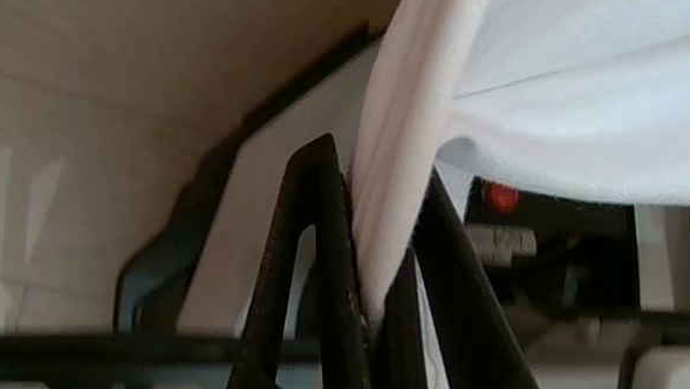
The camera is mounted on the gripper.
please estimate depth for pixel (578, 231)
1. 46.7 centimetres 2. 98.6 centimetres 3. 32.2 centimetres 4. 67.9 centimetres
4
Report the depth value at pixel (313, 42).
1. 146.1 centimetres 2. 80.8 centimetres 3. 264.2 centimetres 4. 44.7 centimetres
2
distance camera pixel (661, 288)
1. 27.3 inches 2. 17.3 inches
1
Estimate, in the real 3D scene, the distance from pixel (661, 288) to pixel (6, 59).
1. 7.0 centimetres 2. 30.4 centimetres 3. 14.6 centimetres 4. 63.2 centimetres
4
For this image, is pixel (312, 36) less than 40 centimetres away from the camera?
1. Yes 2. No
2
